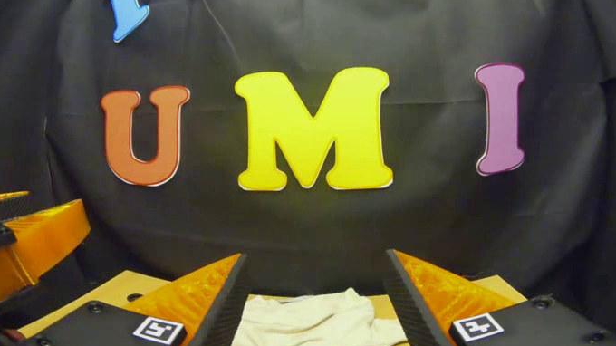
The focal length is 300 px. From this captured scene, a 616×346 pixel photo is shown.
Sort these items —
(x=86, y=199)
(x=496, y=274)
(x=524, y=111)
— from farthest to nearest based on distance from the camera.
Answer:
(x=86, y=199), (x=496, y=274), (x=524, y=111)

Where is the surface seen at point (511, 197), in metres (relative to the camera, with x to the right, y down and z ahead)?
(0.542, 0.098, 0.644)

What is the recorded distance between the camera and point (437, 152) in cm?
64.2

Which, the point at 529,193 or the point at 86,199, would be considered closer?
the point at 529,193

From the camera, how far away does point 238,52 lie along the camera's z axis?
656 millimetres

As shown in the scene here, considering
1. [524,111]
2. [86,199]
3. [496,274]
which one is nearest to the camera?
[524,111]

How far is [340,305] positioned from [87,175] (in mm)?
868

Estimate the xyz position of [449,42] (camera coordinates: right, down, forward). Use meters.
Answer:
(0.366, -0.366, 0.606)

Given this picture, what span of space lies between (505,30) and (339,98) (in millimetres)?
542

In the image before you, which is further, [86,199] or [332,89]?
[86,199]

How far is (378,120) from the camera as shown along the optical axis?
64.4cm

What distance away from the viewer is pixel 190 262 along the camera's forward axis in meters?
0.749

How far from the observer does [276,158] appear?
2.234 feet

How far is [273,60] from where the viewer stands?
654 mm

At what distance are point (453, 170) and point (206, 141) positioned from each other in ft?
2.006

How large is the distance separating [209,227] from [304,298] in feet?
1.081

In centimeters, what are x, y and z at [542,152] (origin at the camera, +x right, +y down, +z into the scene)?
(65.0, -3.1, 61.7)

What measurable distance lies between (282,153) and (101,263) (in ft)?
2.696

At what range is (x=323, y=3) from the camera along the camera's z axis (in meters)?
0.630

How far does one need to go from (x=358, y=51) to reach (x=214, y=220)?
605 mm

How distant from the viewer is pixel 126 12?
2.178 feet

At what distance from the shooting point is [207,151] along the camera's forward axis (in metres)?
0.694
